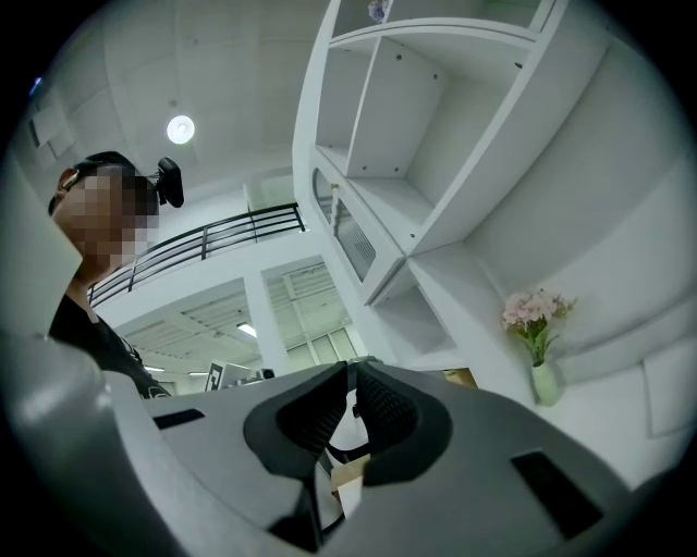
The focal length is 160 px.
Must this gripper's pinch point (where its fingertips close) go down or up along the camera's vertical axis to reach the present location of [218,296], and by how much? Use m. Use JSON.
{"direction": "down", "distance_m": 0.159}

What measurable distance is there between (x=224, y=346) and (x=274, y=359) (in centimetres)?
352.7

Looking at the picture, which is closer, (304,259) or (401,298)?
(401,298)

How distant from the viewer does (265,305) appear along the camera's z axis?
170.6cm

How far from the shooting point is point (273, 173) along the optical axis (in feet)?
10.53

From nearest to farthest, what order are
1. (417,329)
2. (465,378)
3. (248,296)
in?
(465,378)
(417,329)
(248,296)

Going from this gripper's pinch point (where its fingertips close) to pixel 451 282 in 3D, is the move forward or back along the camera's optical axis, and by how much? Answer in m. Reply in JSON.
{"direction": "forward", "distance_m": 0.228}

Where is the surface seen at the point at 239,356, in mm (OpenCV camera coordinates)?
(-3623, 2452, 4455)

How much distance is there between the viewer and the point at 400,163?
1.579 feet

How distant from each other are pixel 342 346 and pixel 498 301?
5.46 metres

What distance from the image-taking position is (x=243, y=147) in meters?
2.55

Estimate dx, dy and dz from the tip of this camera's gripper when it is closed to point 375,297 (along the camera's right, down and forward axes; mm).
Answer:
(90, 4, 444)

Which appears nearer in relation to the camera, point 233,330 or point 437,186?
point 437,186

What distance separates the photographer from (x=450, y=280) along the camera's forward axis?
337 millimetres

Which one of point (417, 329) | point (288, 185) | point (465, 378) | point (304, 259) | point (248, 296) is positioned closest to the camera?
point (465, 378)

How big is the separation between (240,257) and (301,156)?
149.2 centimetres

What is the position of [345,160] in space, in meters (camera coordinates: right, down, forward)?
(-0.018, -0.447, 0.528)

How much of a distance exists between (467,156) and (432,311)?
1.779ft

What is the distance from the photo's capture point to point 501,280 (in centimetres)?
35.2

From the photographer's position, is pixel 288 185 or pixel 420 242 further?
pixel 288 185

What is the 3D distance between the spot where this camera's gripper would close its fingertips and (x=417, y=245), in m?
0.28

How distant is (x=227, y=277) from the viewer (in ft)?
5.70

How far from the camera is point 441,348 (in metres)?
0.51

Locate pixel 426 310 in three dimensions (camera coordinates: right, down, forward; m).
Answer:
(0.297, 0.117, 0.605)

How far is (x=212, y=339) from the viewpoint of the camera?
3.12m

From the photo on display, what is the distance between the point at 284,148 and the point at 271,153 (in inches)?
12.79

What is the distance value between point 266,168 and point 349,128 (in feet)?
12.14
